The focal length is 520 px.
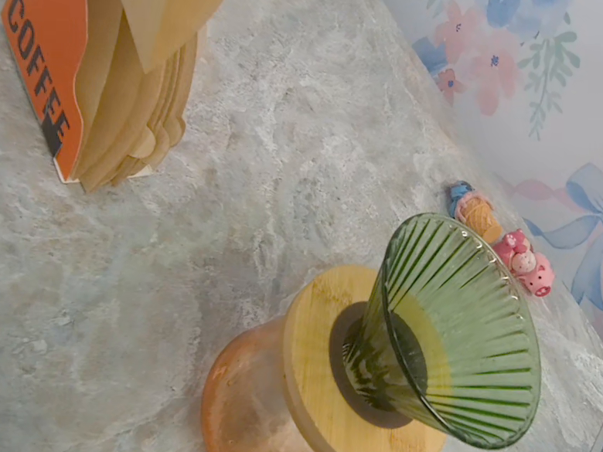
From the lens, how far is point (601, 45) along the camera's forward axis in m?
0.547

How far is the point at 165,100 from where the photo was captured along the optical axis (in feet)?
1.106

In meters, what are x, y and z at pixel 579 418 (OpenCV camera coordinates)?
(0.277, 0.181, 0.470)

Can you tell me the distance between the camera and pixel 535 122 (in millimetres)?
624

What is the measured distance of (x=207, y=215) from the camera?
0.373 m

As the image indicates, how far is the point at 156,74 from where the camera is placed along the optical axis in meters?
0.329

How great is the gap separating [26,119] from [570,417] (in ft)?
1.620

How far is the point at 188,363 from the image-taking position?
1.030 feet

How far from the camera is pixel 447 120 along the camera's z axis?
613mm

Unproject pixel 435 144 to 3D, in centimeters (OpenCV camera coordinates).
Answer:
(15.4, -8.6, 57.5)

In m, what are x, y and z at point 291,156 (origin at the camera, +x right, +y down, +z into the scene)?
(-0.004, -0.053, 0.443)

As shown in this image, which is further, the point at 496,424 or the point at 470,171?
the point at 470,171

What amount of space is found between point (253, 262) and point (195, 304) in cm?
5.2

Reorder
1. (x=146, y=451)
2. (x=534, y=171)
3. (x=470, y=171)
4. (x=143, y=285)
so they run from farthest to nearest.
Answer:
(x=534, y=171) > (x=470, y=171) > (x=143, y=285) > (x=146, y=451)

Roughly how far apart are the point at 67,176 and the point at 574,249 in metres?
0.568

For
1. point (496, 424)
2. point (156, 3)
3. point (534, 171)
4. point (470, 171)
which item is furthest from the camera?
point (534, 171)

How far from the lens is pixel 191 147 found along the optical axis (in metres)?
0.395

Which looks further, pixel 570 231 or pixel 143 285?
pixel 570 231

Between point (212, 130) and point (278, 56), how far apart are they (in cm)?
12.7

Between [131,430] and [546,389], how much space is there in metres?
0.379

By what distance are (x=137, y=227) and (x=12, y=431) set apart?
122 mm

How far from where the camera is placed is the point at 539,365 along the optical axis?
0.705 ft

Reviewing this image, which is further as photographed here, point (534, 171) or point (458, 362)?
point (534, 171)
